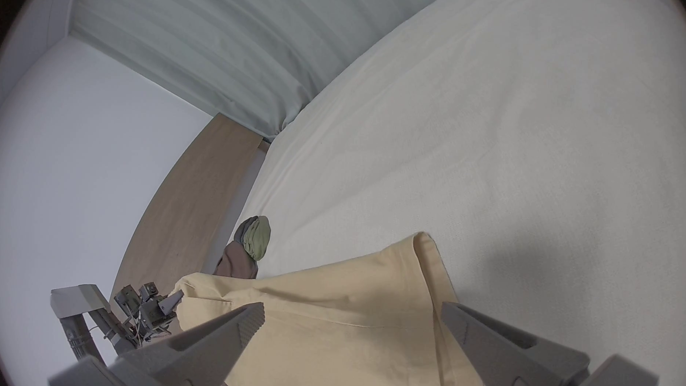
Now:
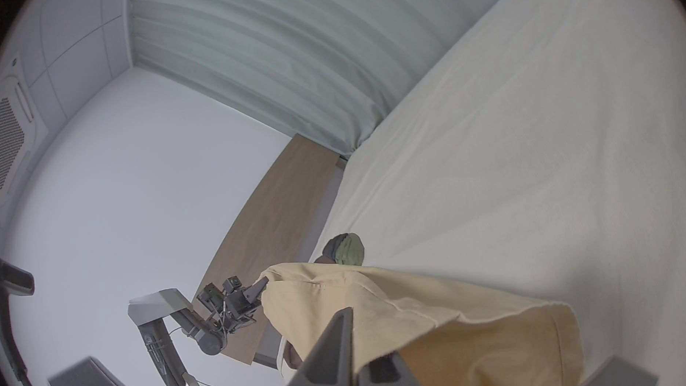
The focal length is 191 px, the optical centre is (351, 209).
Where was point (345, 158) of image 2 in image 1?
[268, 141]
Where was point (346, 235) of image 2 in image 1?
[255, 218]
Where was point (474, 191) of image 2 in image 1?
[366, 164]
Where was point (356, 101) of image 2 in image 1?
[282, 81]
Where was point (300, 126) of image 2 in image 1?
[223, 104]
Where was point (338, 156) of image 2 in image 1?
[261, 138]
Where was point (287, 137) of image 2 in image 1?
[209, 116]
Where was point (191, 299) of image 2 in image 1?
[109, 299]
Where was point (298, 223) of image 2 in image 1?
[215, 208]
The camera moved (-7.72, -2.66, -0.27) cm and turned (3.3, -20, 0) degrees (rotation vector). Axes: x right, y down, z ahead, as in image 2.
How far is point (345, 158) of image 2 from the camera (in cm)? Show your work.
Match in image 1: (268, 141)
Lens distortion: too large to triangulate
Depth by eye ≈ 151.9 cm
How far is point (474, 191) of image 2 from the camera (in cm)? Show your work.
Match in image 1: (366, 164)
Lens distortion: too large to triangulate
Depth by eye ≈ 28.2 cm
